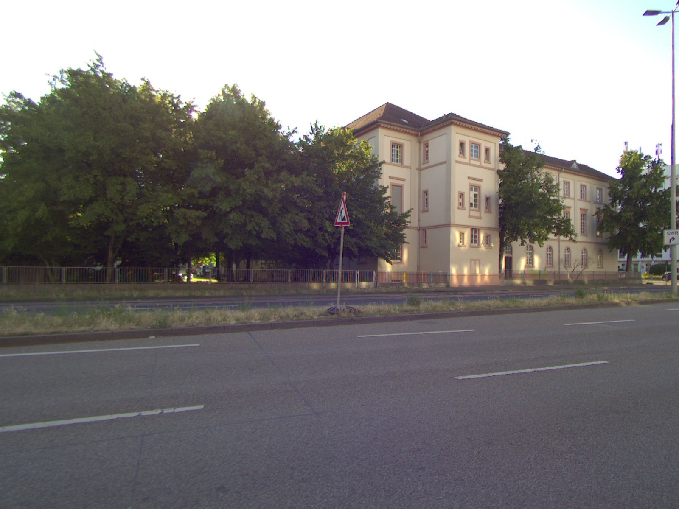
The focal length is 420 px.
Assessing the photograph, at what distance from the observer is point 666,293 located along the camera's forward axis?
758 inches

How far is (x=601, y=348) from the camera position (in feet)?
23.8

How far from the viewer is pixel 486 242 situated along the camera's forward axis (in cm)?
3524

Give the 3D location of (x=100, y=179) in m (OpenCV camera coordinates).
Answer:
(-12.58, -3.81, 22.50)

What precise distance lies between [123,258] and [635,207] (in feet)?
174

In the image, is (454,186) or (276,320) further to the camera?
(454,186)

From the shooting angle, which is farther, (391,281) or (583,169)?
(583,169)

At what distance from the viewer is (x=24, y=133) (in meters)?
21.2

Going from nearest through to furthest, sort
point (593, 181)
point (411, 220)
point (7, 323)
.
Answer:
point (7, 323) < point (411, 220) < point (593, 181)

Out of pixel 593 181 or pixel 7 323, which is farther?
pixel 593 181

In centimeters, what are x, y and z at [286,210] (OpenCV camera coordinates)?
(-328, -260, 2596)

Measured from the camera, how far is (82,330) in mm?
7577

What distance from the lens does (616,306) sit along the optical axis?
14772 millimetres

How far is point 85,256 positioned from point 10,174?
9.43 meters

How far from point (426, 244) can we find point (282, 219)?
15.9m

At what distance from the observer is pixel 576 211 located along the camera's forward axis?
49718 millimetres

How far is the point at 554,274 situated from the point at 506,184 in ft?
63.0

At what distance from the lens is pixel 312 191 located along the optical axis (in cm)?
2409

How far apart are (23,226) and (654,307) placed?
27.9 meters

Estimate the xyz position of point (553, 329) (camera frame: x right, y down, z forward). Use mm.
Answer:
(4798, 1619, 9185)

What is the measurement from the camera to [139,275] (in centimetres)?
2912

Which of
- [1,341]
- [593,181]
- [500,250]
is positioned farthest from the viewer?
[593,181]

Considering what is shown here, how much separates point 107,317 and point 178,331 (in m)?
1.64
